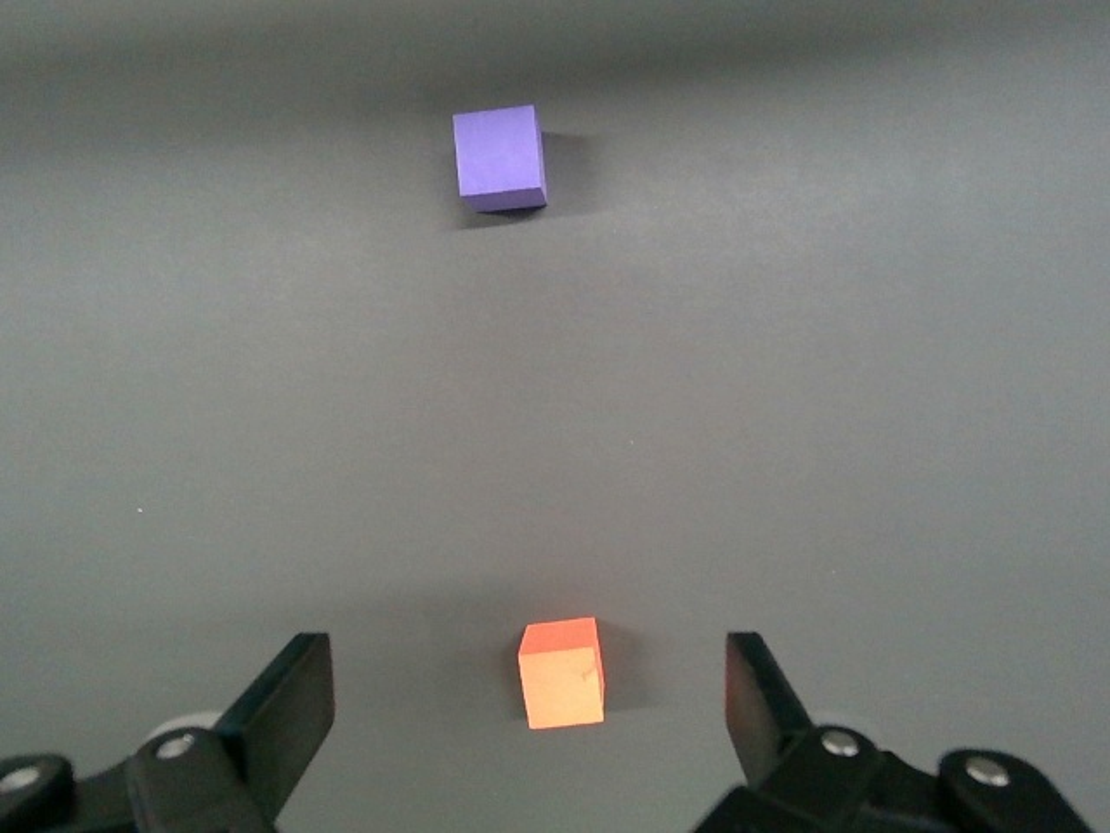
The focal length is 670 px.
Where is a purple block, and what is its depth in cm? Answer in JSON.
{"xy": [500, 157], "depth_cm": 48.9}
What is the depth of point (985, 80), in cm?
51.8
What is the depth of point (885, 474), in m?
0.550
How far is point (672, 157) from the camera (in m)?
0.539
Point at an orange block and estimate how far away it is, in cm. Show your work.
Pixel: (561, 674)
Opposite edges: (556, 622), (567, 725)
Size in pixels = √((567 − 556)² + (725 − 622)²) = 104 px
Real size ≈ 8.1 cm
Depth = focal length × real size ÷ size in pixels = 670 × 8.1 ÷ 104 = 52.2 cm
